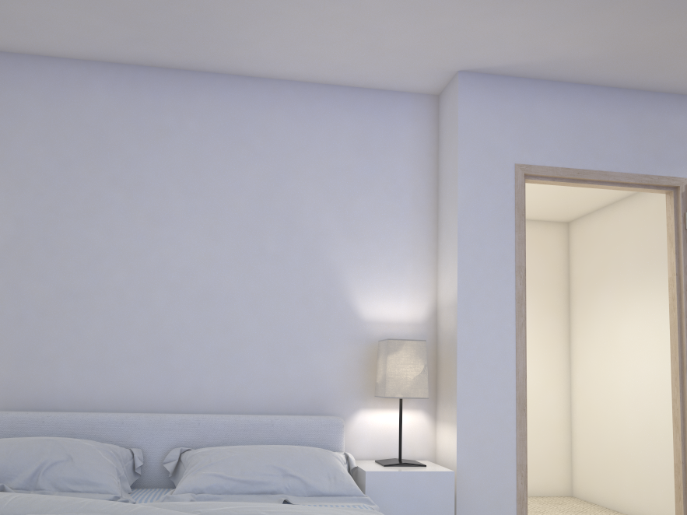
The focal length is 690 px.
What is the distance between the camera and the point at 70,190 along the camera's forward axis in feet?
10.8

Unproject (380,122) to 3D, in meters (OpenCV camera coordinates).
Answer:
(0.19, -0.70, 3.63)

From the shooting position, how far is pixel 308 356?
3357 millimetres

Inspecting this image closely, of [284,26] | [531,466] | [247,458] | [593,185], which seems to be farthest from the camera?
[531,466]

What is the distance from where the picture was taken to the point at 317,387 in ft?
11.0

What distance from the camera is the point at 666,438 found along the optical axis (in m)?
4.88

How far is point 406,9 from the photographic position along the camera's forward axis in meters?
2.89

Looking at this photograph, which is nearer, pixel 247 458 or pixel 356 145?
pixel 247 458

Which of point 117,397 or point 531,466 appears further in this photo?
point 531,466

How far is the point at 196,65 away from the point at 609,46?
193 cm

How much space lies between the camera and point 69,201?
327 centimetres

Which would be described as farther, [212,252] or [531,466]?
[531,466]

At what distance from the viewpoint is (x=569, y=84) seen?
11.6 feet

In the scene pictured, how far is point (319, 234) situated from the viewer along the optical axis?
11.4ft

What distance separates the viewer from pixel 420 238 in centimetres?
357

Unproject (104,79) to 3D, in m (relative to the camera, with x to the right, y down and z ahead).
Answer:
(-1.16, -0.86, 3.40)

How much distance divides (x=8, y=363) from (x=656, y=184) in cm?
326

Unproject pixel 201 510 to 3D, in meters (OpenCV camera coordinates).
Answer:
(-0.47, 0.83, 2.21)

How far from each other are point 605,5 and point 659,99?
0.99m

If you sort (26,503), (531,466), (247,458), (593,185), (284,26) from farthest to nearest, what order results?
1. (531,466)
2. (593,185)
3. (284,26)
4. (247,458)
5. (26,503)

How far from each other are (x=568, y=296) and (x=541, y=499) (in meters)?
1.85

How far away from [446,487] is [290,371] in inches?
36.2

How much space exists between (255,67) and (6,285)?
157 cm
